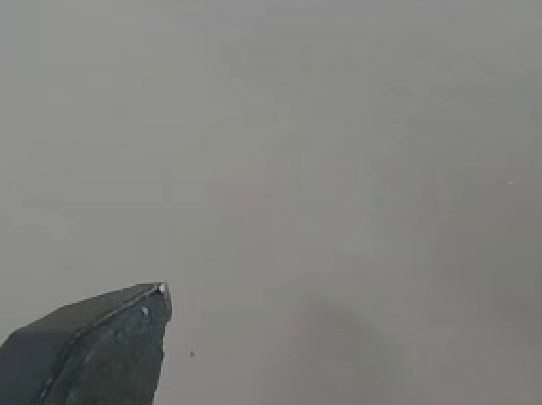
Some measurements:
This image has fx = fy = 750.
camera-to-point (x=266, y=375) distance (meters) = 0.127
point (x=347, y=360) range from camera (meters) = 0.125
farther target (point (x=459, y=16), point (x=65, y=388)) = point (x=459, y=16)
est. distance point (x=461, y=110) to point (x=347, y=360) (meters) = 0.058
greater camera distance (point (x=112, y=352), point (x=461, y=110)) = point (x=461, y=110)
